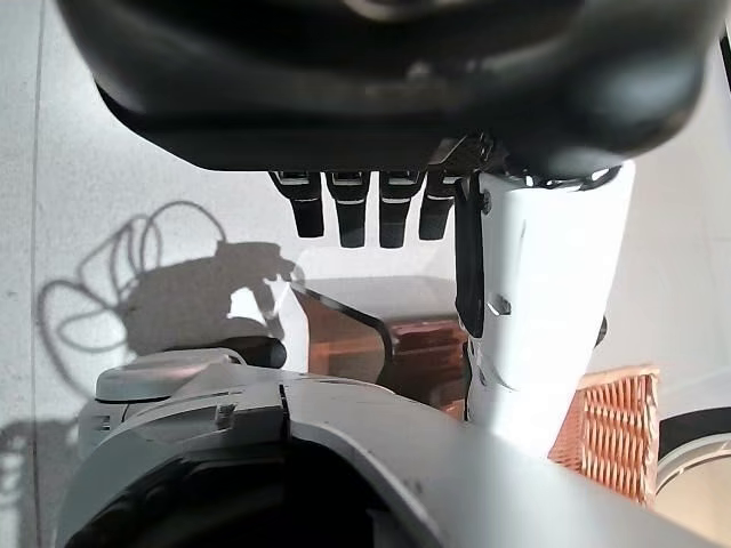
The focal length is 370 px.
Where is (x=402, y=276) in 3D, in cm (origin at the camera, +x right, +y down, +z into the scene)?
(3.2, 1.0, 43.5)

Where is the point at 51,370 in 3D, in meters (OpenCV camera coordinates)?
(-0.280, 0.088, 0.319)

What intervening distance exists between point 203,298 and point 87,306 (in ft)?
0.311

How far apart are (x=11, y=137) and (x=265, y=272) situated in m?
0.245

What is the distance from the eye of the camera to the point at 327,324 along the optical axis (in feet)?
1.299

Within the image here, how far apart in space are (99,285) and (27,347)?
0.073m

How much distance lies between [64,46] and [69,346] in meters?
0.274

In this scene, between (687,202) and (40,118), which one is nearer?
(40,118)

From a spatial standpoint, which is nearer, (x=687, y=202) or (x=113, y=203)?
(x=113, y=203)

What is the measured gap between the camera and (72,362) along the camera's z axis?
0.324 meters

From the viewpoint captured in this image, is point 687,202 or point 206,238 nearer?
point 206,238

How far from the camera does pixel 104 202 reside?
0.343 meters

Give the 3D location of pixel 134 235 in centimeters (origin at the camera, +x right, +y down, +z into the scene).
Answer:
(-22.8, -3.1, 34.9)

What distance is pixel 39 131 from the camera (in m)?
0.329

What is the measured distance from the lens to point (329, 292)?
40.4 centimetres

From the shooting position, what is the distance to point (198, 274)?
0.368 meters

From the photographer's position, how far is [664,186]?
1.944ft

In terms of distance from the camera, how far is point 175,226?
14.29 inches

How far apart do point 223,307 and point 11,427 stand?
18.9cm

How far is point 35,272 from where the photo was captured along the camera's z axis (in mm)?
320

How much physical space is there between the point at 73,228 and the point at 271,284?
0.589 ft
